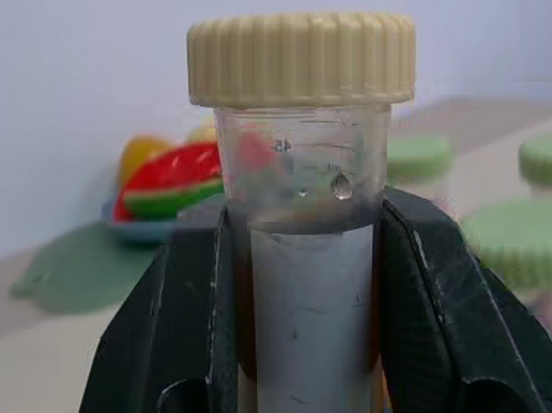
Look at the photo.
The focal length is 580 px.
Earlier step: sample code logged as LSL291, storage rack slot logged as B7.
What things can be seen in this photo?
A capped clear tube with a pale label held between dark gripper fingers, green lids, a blue dish with colourful toy-like fruit, and a green mat-like shape.
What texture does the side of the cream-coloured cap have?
Vertical ridges
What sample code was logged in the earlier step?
LSL291
Range to the surface at column 174, row 294? Reply in plain English.
From where the picture was taken, the surface at column 174, row 294 is about 72 mm away.
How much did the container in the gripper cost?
Can't tell from the photo
